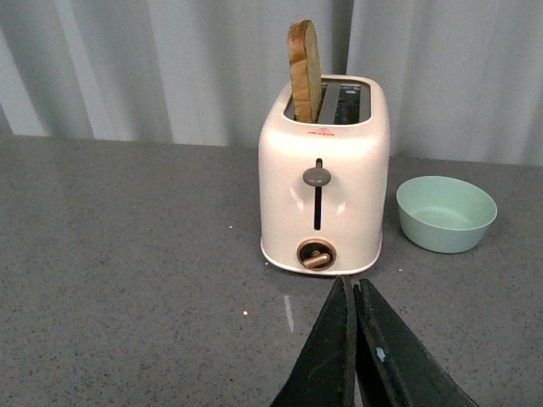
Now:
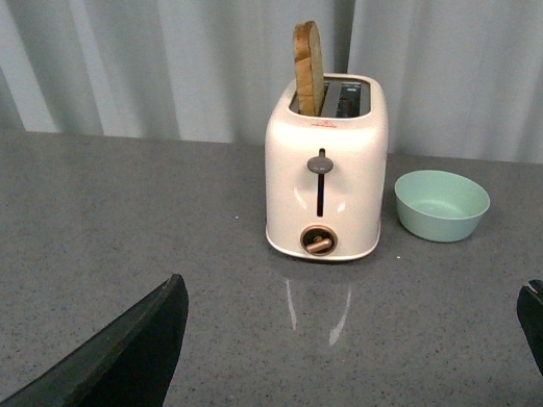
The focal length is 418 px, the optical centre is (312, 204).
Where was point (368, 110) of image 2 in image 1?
[368, 116]
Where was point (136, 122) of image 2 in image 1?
[127, 124]
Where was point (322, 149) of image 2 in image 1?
[319, 159]
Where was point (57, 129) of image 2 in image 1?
[45, 132]
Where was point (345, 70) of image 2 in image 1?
[344, 70]
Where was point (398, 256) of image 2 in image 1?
[400, 269]
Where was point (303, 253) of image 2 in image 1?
[300, 268]
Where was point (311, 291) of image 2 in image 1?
[308, 309]
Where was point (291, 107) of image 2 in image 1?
[286, 113]
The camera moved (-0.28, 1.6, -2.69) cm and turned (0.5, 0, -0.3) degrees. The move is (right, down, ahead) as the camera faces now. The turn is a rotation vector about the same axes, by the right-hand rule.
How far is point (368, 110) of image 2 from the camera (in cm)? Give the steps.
Same point in image 1: (368, 116)
Lens distortion: small
Without the rotation = (368, 116) rotated by (-0.5, 0, 0.3) degrees = (368, 120)
Parallax in y = 120 - 110 = 10 px
Pixels from centre = 120 - 204 = -84 px
Depth = (focal length * move down - pixels from centre * move ahead) / parallax = (418 * 1.6 - (-84) * (-2.69)) / 10 = (668.8 - 225.96) / 10 = 442.84 / 10 = 44.3 cm
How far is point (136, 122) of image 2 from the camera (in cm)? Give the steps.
Same point in image 1: (127, 124)
Lens distortion: small
Without the rotation = (127, 124) rotated by (-0.5, 0, 0.3) degrees = (128, 127)
Parallax in x = 128 - 136 = -8 px, too small to triangulate
Depth by eye: about 76.6 cm
